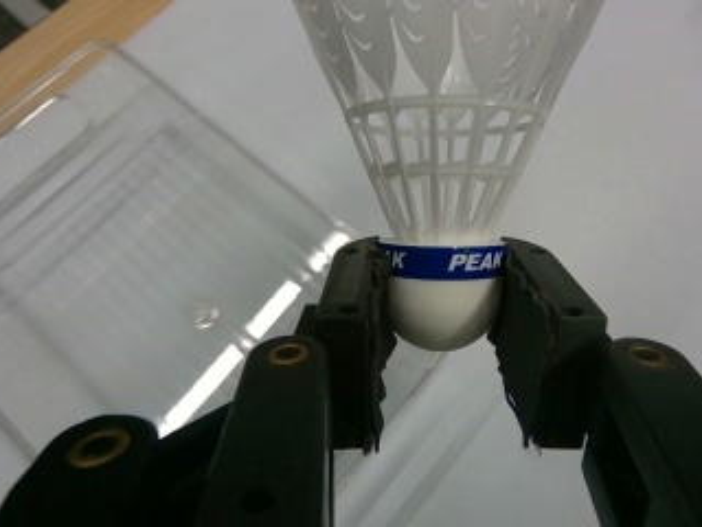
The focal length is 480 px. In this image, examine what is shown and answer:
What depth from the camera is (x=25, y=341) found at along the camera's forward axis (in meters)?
0.302

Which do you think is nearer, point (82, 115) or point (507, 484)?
point (507, 484)

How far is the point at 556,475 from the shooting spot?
24.5 centimetres

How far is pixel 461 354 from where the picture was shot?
27.1cm

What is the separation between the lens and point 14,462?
28.1 cm

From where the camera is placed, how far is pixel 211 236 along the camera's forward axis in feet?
1.022

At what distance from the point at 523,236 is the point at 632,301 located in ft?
0.248

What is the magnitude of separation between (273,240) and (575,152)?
207 millimetres

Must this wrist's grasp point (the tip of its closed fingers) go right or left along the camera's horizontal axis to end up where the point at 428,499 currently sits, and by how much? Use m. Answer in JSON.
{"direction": "right", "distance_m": 0.021}

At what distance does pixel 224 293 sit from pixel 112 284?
71 mm

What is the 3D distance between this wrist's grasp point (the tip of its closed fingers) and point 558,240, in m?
0.208

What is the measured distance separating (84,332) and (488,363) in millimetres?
240

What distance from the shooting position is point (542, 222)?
0.292 metres

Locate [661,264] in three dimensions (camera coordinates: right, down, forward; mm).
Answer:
(191, 1, 276)

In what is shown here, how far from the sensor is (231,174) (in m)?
0.325

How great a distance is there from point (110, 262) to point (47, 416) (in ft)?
0.309

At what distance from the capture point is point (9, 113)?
366 millimetres

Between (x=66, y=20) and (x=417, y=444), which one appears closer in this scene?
(x=417, y=444)

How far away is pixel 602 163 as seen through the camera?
30.1 cm

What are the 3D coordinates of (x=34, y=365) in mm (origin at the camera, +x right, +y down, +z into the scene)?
(-185, 60, 296)

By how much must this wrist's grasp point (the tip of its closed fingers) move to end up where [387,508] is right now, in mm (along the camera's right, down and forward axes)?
(-1, 121, 137)

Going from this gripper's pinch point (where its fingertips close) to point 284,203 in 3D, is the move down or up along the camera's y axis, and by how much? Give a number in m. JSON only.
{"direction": "up", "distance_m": 0.047}

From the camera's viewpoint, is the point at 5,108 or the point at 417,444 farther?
the point at 5,108

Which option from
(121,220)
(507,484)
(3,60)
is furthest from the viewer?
(3,60)

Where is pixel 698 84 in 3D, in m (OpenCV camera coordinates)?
(0.246, -0.127, 0.314)

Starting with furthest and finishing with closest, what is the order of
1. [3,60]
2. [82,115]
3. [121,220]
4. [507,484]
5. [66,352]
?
[3,60] > [82,115] > [121,220] > [66,352] > [507,484]

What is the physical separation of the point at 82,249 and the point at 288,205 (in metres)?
0.133
